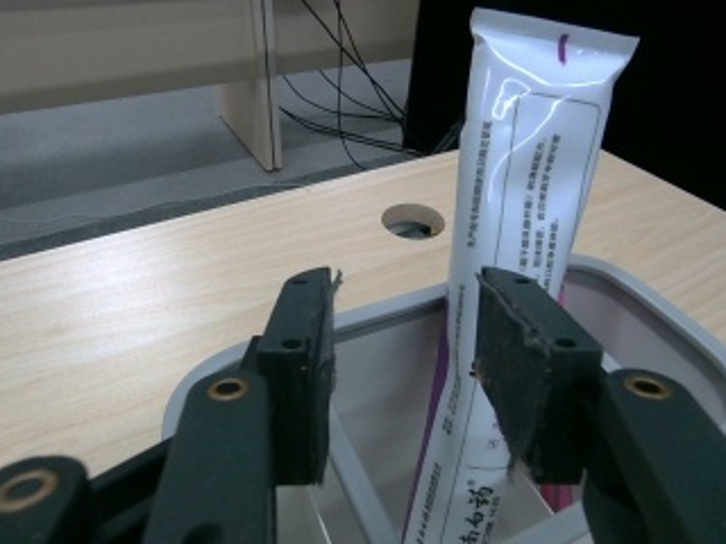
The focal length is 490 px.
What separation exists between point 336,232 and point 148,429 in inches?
7.49

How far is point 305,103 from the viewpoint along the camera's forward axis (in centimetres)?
205.0

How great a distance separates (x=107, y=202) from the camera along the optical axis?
1528 mm

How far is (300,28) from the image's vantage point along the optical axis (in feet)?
4.86

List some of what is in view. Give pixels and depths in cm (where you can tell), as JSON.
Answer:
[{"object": "container", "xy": [681, 329], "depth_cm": 14.7}, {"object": "tube", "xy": [534, 171]}]

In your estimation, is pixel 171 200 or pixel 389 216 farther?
pixel 171 200

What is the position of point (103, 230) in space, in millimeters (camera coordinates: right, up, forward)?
(-746, 121, 1417)

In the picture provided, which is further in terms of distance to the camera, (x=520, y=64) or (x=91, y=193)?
(x=91, y=193)

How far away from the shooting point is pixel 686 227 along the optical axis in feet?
1.30

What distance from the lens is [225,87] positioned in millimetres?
1829

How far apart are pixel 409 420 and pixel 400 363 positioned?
2.6 centimetres

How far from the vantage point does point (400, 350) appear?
0.16 metres

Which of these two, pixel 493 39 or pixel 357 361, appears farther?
pixel 357 361

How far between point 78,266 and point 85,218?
4.289 feet

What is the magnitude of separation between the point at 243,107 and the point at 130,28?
49.1cm

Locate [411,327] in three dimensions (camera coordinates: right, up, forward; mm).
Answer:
(15, -17, 154)

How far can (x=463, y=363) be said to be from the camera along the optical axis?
0.12 metres

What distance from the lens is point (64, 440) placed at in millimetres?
231
